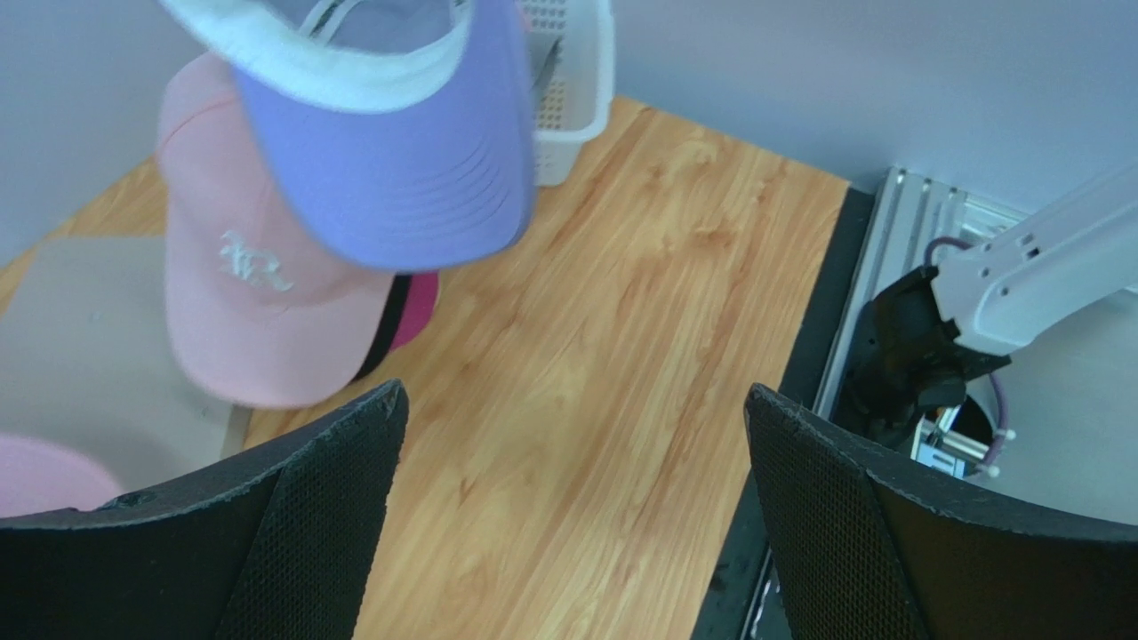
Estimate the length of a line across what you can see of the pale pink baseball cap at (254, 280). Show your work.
Real size ≈ 19.6 cm
Opposite edges: (156, 155), (340, 389)
Size in the image = sqrt((340 - 156)^2 + (389 - 155)^2) = 298 px
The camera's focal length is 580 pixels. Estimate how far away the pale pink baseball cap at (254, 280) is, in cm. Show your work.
Distance from the camera = focal length * real size / size in the image = 580 * 19.6 / 298 = 38.1 cm
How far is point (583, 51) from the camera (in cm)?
65.6
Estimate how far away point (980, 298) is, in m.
0.37
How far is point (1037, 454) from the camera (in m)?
0.51
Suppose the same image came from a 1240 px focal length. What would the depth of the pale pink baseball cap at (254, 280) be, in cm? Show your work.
Distance from the camera = focal length * real size / size in the image = 1240 * 19.6 / 298 = 81.6 cm
